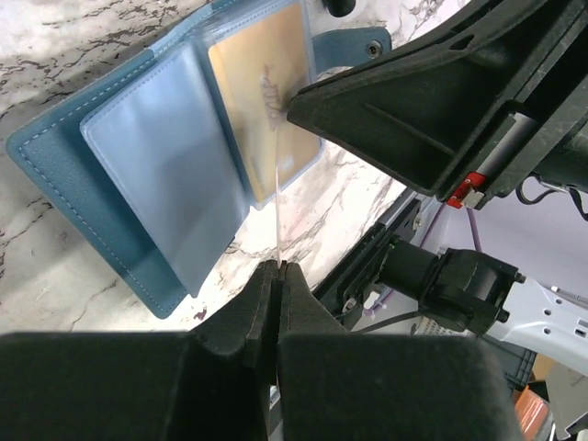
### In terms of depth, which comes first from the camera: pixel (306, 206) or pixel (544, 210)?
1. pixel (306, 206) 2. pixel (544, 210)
1. pixel (306, 206)

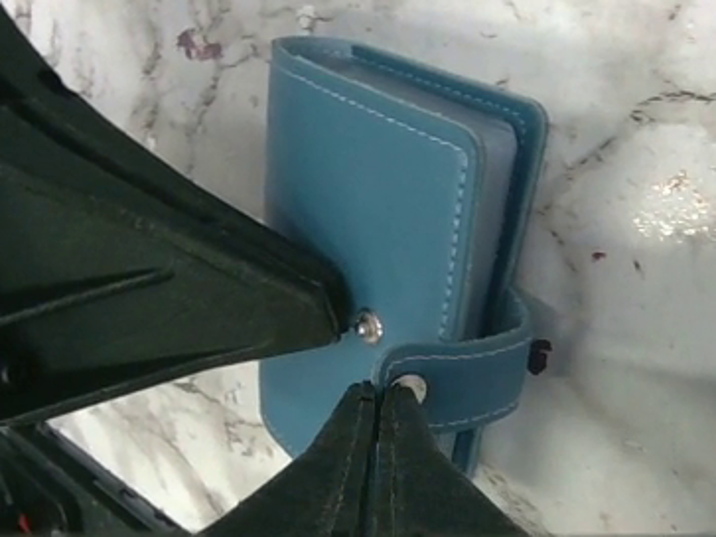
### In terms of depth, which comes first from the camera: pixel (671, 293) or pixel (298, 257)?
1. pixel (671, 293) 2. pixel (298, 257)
1. pixel (671, 293)

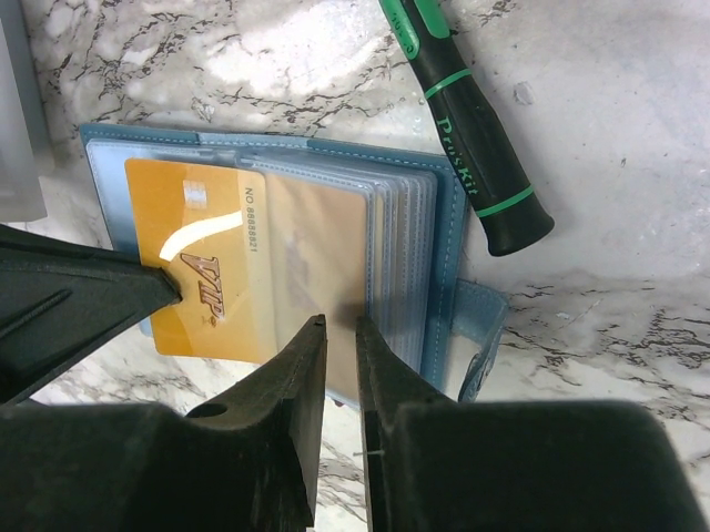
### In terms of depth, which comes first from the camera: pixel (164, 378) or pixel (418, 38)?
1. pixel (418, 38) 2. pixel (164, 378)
1. pixel (418, 38)

